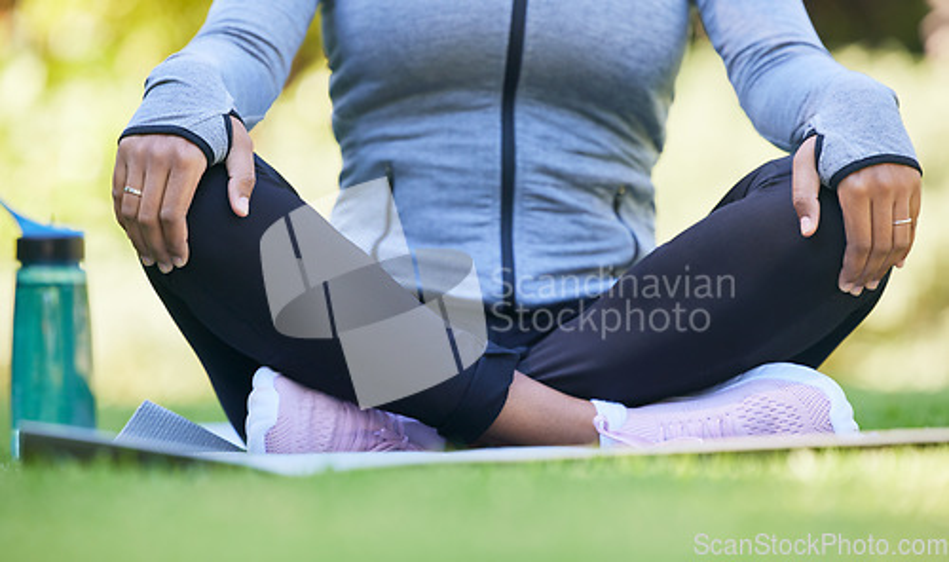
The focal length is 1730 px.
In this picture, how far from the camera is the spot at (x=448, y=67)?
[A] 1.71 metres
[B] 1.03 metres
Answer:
[A] 1.71 metres
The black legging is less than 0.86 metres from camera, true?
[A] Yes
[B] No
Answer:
[B] No
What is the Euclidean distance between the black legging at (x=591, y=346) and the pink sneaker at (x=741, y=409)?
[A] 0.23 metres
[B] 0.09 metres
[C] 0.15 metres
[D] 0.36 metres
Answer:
[C] 0.15 metres
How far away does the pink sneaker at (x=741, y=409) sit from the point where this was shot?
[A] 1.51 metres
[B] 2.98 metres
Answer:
[A] 1.51 metres
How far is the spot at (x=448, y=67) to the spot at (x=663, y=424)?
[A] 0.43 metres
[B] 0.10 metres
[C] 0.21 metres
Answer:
[A] 0.43 metres
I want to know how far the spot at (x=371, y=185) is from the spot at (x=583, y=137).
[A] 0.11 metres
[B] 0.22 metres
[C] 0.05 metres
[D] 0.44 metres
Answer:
[B] 0.22 metres
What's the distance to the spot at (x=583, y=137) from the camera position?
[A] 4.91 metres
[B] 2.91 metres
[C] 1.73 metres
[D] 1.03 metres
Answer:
[C] 1.73 metres
